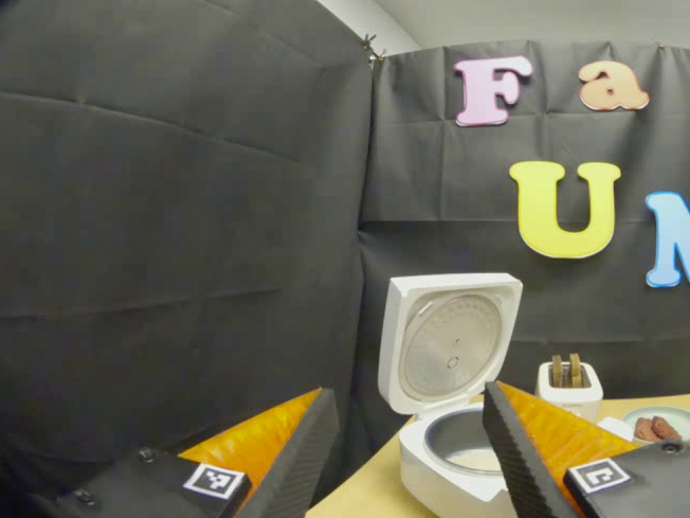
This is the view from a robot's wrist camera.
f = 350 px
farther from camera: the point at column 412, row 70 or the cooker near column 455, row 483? The point at column 412, row 70.
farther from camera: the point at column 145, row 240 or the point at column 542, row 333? The point at column 542, row 333.
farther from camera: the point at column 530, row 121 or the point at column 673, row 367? The point at column 530, row 121.
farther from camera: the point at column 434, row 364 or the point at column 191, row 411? The point at column 191, row 411.
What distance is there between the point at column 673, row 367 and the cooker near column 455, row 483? About 34.4 inches.
